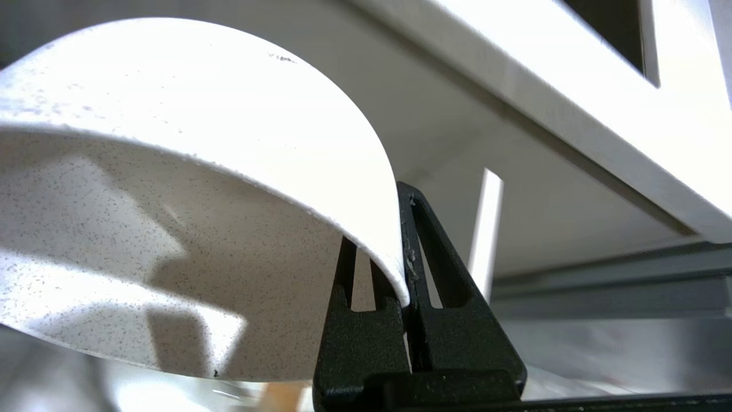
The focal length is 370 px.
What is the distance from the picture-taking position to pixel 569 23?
0.354 metres

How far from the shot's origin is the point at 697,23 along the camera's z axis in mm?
463
